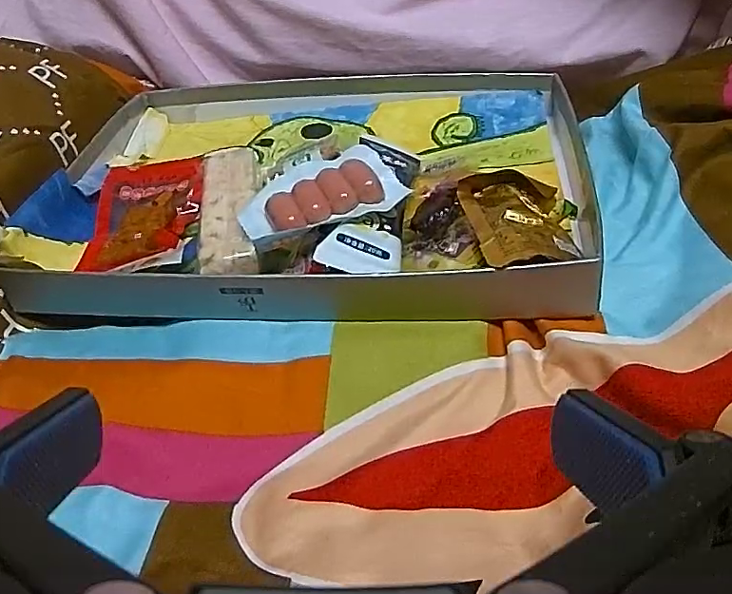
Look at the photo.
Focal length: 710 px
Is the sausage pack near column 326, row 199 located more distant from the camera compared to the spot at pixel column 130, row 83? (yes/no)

no

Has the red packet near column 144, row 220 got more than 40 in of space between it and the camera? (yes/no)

no

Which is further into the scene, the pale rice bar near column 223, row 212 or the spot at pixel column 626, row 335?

the pale rice bar near column 223, row 212

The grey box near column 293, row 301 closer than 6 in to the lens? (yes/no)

no

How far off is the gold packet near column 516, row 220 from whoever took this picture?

roughly 13.8 in

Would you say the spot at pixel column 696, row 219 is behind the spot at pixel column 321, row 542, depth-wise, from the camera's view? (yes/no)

yes

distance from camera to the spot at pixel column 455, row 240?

roughly 14.8 in

